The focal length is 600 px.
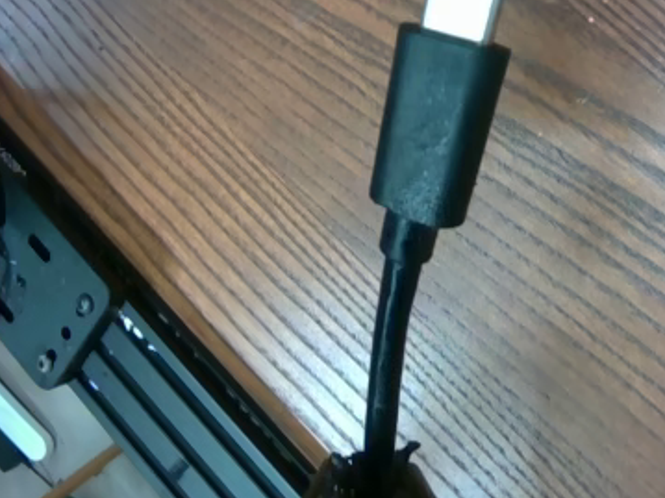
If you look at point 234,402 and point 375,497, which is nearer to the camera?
point 375,497

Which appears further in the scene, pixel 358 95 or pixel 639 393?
pixel 358 95

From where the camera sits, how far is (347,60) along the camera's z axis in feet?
0.789

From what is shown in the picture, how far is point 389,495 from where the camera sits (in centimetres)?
8.1

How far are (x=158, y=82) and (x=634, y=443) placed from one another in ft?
0.817

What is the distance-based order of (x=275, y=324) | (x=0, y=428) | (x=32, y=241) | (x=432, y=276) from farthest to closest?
(x=0, y=428) > (x=32, y=241) > (x=275, y=324) > (x=432, y=276)

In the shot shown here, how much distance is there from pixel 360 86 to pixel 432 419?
13.6cm

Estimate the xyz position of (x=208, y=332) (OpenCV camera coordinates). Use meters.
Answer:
(-0.057, 0.039, 0.284)

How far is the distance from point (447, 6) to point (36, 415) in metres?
1.715

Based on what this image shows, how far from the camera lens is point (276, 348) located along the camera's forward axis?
10.54 inches

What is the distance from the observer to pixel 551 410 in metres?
0.217

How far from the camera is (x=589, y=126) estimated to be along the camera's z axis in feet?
0.664

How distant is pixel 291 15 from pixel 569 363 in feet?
0.575

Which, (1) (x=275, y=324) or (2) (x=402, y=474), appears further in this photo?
(1) (x=275, y=324)

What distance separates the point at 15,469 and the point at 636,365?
1755mm

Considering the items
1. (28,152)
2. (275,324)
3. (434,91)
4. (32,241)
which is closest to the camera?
(434,91)

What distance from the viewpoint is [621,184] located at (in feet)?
0.654

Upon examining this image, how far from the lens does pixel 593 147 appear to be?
20.2cm

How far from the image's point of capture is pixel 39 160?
319 millimetres

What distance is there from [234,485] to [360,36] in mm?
195

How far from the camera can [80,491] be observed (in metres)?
1.513

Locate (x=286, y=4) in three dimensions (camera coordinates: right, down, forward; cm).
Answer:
(-1.8, -9.9, 25.0)

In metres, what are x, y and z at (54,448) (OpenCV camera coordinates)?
(-0.684, 0.498, 1.532)
